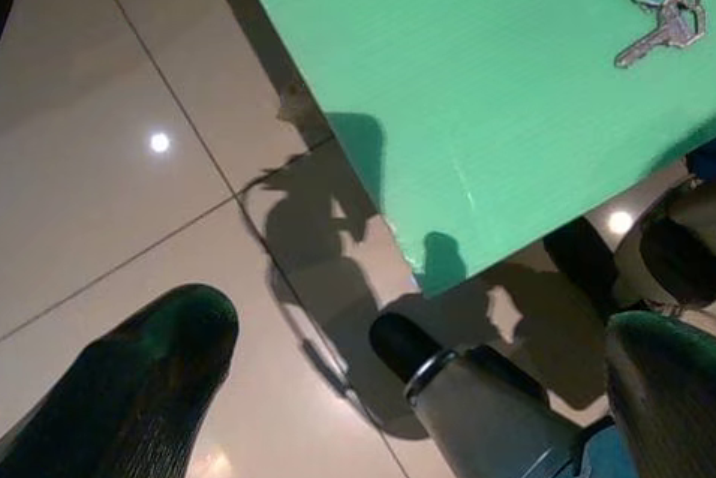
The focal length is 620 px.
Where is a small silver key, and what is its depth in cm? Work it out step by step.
Location: (683, 27)
Opposite edges: (620, 52), (704, 10)
Apparent size = √((704 - 620)² + (52 - 10)²) = 94 px
Actual size ≈ 4.2 cm
Depth = focal length × actual size / apparent size = 620 × 4.2 / 94 = 27.7 cm
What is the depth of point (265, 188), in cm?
77.1
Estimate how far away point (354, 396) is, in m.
0.766
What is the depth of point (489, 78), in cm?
25.9
